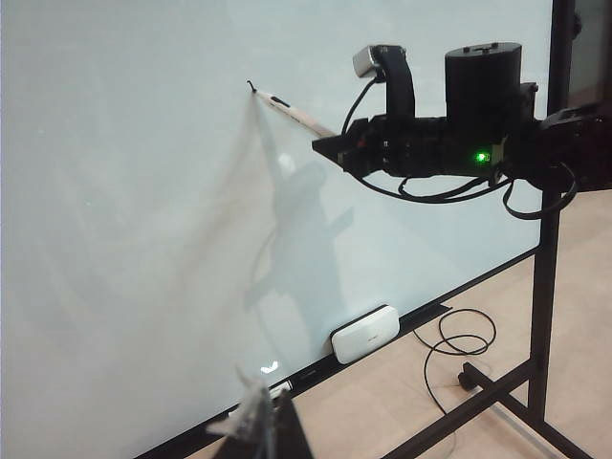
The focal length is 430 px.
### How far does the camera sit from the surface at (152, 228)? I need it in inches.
21.5 in

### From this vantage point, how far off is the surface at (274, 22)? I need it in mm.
530 mm

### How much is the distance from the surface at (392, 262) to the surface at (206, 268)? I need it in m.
0.326 m

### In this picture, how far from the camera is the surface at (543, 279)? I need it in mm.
986 mm

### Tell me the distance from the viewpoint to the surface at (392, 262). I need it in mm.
756 mm

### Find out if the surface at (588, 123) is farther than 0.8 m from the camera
no

